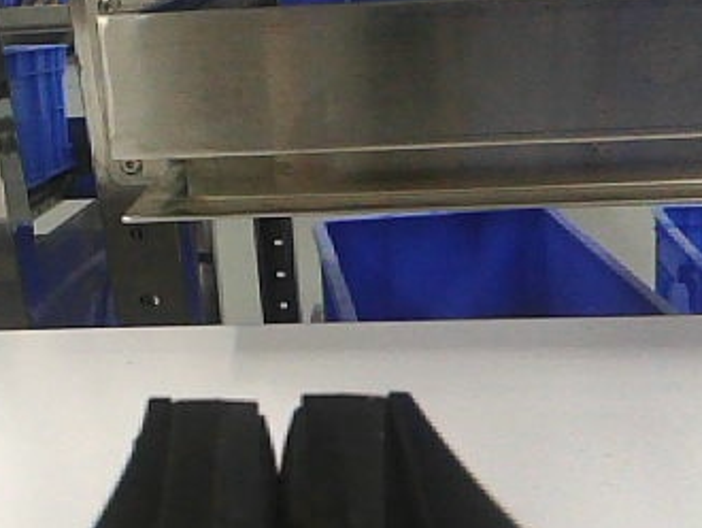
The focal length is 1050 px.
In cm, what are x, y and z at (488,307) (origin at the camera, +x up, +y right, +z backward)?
(-5.5, 17.3, -135.7)

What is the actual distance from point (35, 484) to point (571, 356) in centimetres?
25.1

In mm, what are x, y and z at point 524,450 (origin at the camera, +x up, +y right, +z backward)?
(-78, 72, -453)

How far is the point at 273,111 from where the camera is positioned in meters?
0.486

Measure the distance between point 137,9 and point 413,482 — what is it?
42.1 centimetres

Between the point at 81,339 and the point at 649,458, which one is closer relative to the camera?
the point at 649,458

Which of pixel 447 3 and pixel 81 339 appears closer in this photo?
pixel 447 3

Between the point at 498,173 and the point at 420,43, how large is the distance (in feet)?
0.245

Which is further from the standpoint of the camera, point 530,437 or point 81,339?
point 81,339

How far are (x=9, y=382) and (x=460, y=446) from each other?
22.2cm

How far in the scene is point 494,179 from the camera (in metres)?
0.502

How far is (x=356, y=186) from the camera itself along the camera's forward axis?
1.667 feet

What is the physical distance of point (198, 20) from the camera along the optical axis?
0.472 metres

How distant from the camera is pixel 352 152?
19.40 inches

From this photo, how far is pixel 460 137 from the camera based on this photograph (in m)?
0.488

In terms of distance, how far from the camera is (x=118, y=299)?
0.691 meters

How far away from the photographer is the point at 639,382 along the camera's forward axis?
1.611ft

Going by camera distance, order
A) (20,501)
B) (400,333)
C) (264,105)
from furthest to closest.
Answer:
(400,333)
(264,105)
(20,501)

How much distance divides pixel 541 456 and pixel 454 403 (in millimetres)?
49

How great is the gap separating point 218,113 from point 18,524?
0.200 m

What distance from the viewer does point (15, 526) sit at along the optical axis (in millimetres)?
422

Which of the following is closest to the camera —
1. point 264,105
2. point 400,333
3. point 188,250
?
point 264,105

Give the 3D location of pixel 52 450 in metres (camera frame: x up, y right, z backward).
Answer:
(-0.082, -0.132, -0.463)
